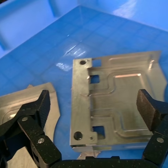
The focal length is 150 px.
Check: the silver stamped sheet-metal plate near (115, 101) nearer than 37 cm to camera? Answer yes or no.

yes

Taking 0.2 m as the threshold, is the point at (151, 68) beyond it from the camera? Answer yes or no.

yes

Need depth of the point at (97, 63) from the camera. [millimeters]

Maybe 293 mm.

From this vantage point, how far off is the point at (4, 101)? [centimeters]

Close to 26.6 cm.

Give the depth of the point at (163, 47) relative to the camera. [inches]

Approximately 12.3 in.

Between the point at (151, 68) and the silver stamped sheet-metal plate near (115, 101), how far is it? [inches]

About 3.9 in, straight-line.

